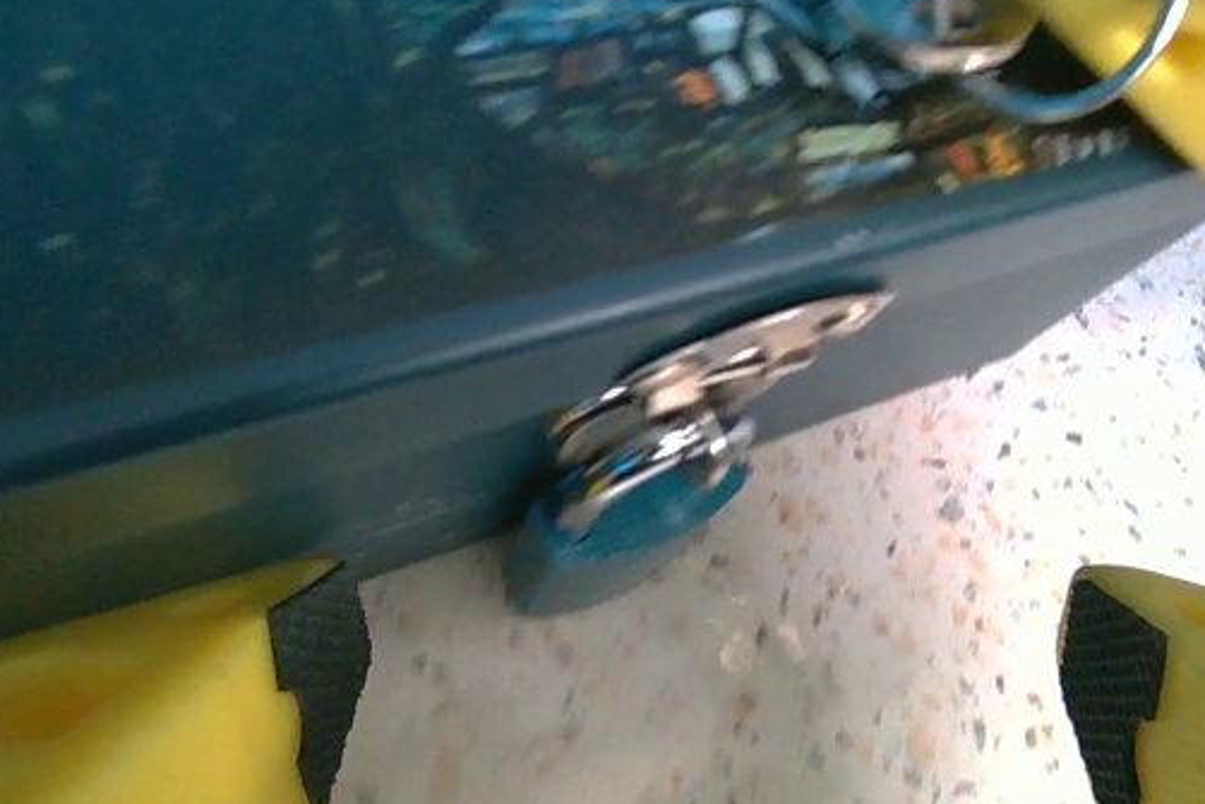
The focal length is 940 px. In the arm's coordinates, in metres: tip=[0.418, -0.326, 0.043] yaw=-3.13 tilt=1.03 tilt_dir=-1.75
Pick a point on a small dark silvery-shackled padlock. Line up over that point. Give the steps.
Small dark silvery-shackled padlock: pixel (594, 553)
Spot straight below the gripper: (637, 654)
Error right in the image ≈ -0.012 m
Error up in the image ≈ 0.004 m
Image right, in the arm's axes = (cos(yaw), sin(yaw)) = (cos(-3.13), sin(-3.13)) = (-1.000, -0.012)
Image up, in the arm's axes = (-sin(yaw), cos(yaw)) = (0.012, -1.000)
Move = error right × image right + error up × image up = -0.012 × (-1.000, -0.012) + 0.004 × (0.012, -1.000) = (0.012, -0.004) m
New position = tip + move = (0.418, -0.326) + (0.012, -0.004) = (0.430, -0.330) m
Distance to move = √(0.012² + (-0.004)²) = 0.013 m
Lined up before the move (within 0.02 m)? 0.013 < 0.02, so yes
